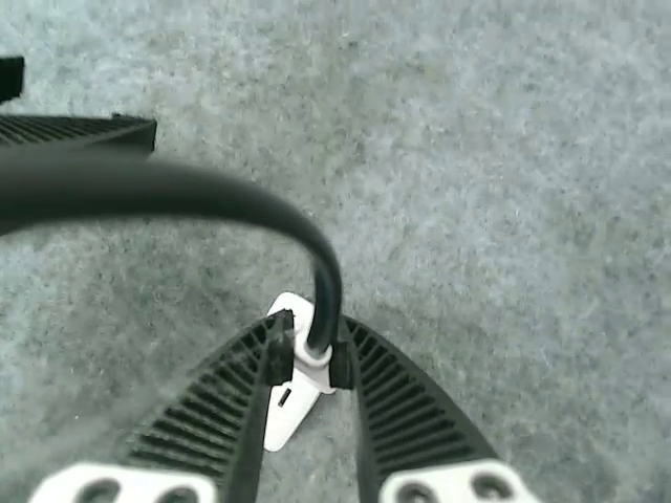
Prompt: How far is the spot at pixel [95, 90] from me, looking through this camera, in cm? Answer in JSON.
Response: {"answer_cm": 21.8}

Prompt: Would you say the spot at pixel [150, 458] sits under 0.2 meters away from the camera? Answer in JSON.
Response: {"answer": true}

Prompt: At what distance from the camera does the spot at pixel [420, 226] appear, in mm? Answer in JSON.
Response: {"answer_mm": 196}

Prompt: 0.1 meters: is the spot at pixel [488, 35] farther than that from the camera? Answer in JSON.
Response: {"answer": true}

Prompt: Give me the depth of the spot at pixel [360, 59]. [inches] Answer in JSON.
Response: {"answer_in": 8.4}

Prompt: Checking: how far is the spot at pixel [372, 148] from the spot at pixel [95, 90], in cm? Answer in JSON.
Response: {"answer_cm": 12.9}

